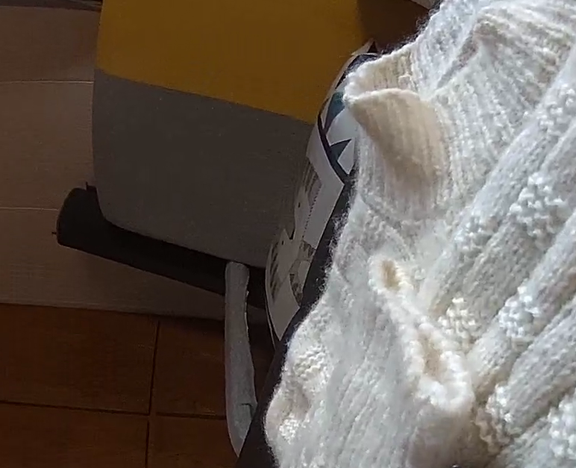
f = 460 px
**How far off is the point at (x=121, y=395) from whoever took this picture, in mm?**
Looks like 1275 mm.

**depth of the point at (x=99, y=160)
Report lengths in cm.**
That's 96.0 cm.

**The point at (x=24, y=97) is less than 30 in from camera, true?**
Nope

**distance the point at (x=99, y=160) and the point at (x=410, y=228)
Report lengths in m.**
Roughly 0.942 m.

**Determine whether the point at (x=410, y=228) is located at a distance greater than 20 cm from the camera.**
Nope

